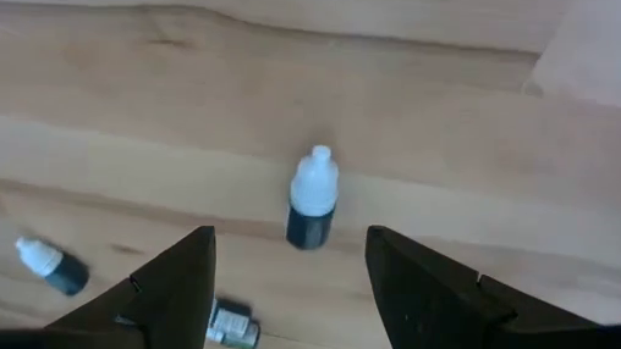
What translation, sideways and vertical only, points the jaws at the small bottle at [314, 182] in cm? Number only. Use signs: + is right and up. (0.8, 0.6)
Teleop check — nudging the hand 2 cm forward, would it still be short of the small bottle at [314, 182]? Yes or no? yes
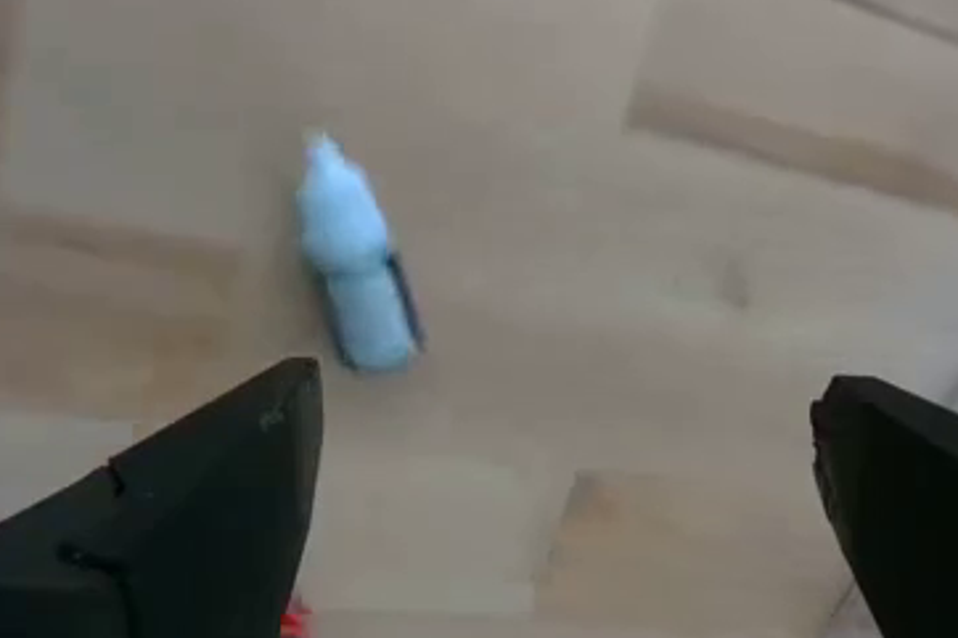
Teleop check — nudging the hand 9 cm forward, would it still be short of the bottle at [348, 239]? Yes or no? no
